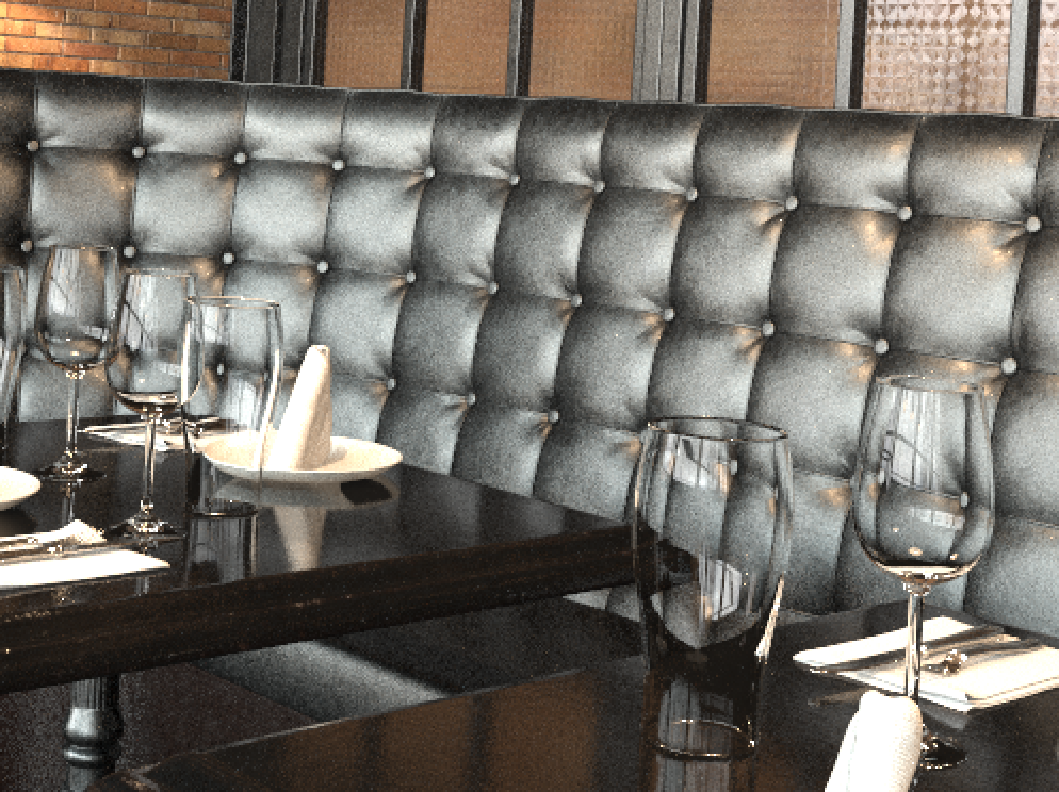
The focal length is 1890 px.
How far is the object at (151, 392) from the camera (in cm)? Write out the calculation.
Endpoints: (155, 271), (129, 536)
True size ≈ 24.9 cm
Size in pixels = √((155 − 129)² + (536 − 271)²) = 266 px
Depth = focal length × true size ÷ size in pixels = 1890 × 24.9 ÷ 266 = 176.9 cm
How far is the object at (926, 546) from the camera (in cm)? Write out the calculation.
Endpoints: (921, 376), (921, 768)
True size ≈ 26.2 cm
Size in pixels = 768 − 376 = 392 px
Depth = focal length × true size ÷ size in pixels = 1890 × 26.2 ÷ 392 = 126.3 cm
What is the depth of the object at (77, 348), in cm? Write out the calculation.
Endpoints: (86, 245), (53, 480)
True size ≈ 25.5 cm
Size in pixels = √((86 − 53)² + (480 − 245)²) = 237 px
Depth = focal length × true size ÷ size in pixels = 1890 × 25.5 ÷ 237 = 203.4 cm
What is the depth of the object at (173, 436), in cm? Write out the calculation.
Endpoints: (83, 426), (268, 437)
True size ≈ 22.5 cm
Size in pixels = √((268 − 83)² + (437 − 426)²) = 185 px
Depth = focal length × true size ÷ size in pixels = 1890 × 22.5 ÷ 185 = 229.9 cm
